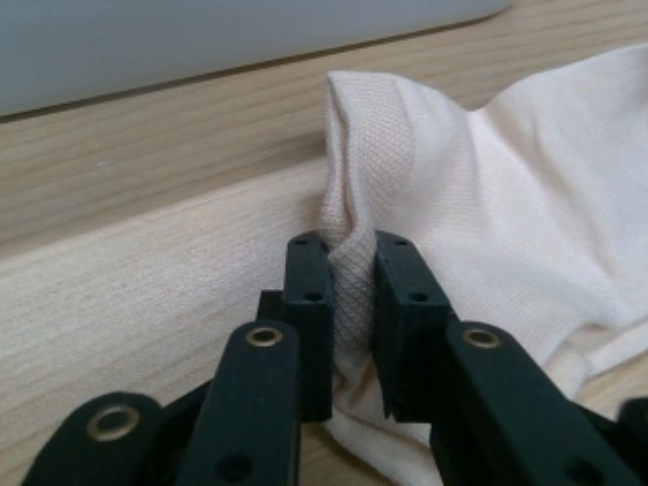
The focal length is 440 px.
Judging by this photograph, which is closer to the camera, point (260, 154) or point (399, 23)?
point (260, 154)

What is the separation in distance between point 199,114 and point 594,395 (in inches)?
5.12

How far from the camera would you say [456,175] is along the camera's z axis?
0.12 meters

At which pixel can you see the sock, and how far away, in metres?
(523, 191), 0.127 metres

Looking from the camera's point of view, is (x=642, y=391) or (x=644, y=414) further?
(x=642, y=391)

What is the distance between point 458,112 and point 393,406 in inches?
3.57

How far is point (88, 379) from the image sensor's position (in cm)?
9.7

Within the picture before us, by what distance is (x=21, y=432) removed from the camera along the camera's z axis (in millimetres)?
90

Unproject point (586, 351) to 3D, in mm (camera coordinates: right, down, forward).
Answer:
(60, 25, 103)

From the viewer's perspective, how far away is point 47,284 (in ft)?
0.34

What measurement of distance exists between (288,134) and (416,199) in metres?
0.05

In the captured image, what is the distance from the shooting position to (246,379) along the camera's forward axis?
6.0cm

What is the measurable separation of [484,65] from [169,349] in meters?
0.15

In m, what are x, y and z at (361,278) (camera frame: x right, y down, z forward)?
(0.008, 0.007, 0.093)

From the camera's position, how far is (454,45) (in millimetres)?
174

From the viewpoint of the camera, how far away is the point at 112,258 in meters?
0.11

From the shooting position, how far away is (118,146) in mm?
127

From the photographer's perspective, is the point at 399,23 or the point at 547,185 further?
the point at 399,23
